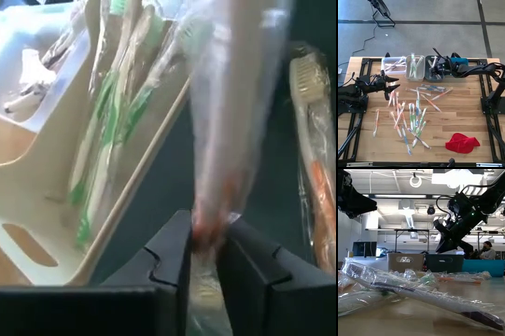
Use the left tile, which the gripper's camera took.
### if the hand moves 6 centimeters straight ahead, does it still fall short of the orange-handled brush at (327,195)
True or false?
false

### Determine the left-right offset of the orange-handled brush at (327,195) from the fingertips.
right by 0.065 meters

